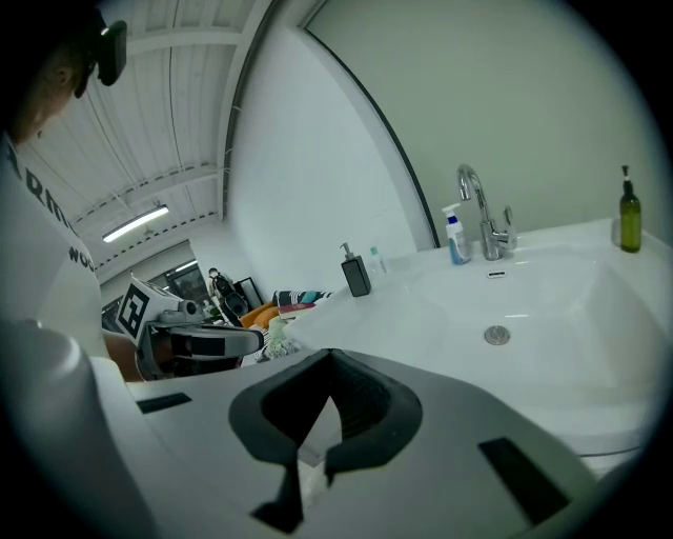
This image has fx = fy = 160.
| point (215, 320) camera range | 9.5ft |
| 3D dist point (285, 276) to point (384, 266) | 4.5ft |
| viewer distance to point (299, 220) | 3.6ft |
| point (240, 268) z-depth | 11.7ft |
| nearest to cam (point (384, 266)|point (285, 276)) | point (384, 266) |
